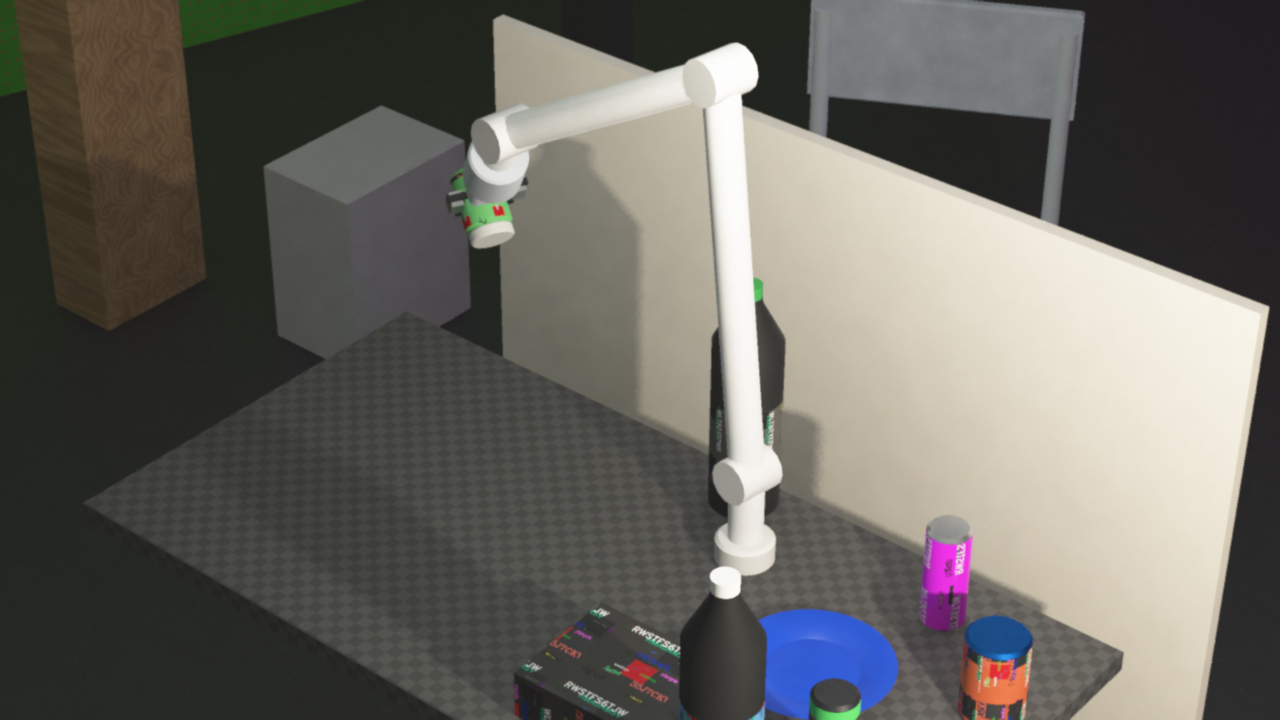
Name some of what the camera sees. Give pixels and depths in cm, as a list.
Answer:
- can (946, 573): 294.4 cm

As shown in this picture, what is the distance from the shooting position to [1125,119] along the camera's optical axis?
5490 millimetres

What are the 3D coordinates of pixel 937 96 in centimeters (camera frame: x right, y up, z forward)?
(46.8, 41.4, 409.8)

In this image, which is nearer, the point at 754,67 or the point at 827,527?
the point at 754,67

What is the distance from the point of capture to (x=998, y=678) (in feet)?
9.20

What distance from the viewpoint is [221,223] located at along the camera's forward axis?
511.4cm

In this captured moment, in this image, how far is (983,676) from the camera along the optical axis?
2810 millimetres

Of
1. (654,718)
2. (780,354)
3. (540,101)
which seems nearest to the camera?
(654,718)

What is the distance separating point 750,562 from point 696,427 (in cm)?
54.9

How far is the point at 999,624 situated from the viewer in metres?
2.83

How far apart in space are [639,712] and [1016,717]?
1.367ft

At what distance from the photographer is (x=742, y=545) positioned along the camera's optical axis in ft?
10.07

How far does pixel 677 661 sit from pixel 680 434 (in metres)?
0.80

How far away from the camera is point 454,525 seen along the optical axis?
3161 mm

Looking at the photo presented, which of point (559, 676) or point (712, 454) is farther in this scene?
point (712, 454)

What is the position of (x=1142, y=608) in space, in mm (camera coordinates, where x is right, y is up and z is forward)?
(617, -305, 3200)

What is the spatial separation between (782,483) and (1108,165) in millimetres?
2032

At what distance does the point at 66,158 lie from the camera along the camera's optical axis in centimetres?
462.4
